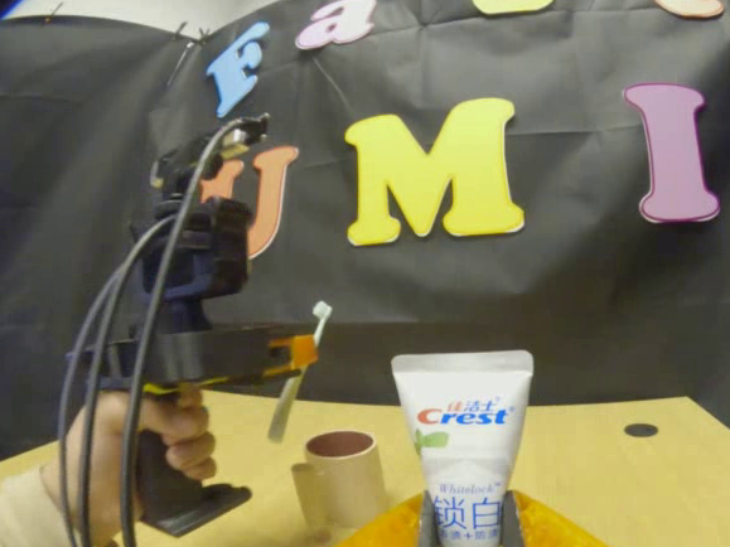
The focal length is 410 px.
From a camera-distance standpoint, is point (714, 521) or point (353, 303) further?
point (353, 303)

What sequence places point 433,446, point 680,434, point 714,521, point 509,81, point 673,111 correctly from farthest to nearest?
point 509,81, point 673,111, point 680,434, point 714,521, point 433,446

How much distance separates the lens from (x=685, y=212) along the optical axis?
0.534m

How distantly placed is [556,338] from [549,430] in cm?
20.1

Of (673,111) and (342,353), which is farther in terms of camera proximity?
(342,353)

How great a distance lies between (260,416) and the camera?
0.746 m

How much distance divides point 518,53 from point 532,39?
2.29 inches

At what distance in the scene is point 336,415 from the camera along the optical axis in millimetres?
741

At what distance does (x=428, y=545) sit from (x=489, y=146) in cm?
76.0

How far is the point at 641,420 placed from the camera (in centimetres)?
50.2

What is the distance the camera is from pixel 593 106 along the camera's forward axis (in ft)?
2.043

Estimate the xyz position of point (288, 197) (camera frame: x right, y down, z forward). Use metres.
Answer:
(-0.184, -0.198, 0.906)

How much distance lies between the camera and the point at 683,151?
528 millimetres

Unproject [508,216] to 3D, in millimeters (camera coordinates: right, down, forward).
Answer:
(257, -124, 697)

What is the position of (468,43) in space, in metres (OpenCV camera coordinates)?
(0.185, -0.603, 0.760)

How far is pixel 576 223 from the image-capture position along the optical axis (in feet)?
2.087

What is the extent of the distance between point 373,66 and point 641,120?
608mm

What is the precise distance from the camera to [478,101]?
73.5cm

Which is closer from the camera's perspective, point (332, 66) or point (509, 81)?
point (509, 81)

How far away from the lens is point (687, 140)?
0.522 meters

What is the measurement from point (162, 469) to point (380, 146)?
77.5 centimetres

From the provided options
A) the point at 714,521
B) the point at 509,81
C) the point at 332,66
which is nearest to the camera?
the point at 714,521

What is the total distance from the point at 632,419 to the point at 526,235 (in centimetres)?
41.9
